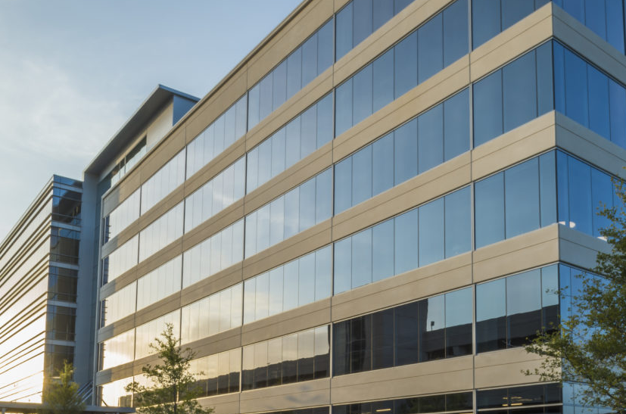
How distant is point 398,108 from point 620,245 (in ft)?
58.6

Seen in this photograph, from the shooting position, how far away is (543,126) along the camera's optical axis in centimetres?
2700

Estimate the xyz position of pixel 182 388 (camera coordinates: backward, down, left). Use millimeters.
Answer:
(-41981, 9662, 6959)

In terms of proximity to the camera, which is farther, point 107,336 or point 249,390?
point 107,336

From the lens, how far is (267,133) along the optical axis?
46.2 metres

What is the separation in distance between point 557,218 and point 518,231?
5.86 feet

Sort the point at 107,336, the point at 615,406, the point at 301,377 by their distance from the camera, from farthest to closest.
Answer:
the point at 107,336
the point at 301,377
the point at 615,406

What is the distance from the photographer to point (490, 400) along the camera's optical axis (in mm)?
27206

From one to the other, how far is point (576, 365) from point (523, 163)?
36.5 feet

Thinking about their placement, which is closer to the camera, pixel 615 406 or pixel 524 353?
pixel 615 406

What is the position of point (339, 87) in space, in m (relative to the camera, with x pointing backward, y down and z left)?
(-39.45, -5.97, -1.33)

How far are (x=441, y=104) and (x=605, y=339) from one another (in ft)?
53.9

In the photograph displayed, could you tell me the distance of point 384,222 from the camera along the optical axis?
34.7m

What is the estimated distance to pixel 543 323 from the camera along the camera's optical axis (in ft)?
84.3

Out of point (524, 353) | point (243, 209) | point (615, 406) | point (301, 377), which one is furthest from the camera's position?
point (243, 209)

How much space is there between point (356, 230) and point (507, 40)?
11.6 meters

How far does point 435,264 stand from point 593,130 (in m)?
7.84

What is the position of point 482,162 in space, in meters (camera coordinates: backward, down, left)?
(-29.42, -1.67, -6.36)

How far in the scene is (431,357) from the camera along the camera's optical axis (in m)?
30.6

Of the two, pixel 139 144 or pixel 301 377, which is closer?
pixel 301 377

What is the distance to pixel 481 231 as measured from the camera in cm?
2914

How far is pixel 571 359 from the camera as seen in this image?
17883 mm

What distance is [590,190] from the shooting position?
91.3 feet
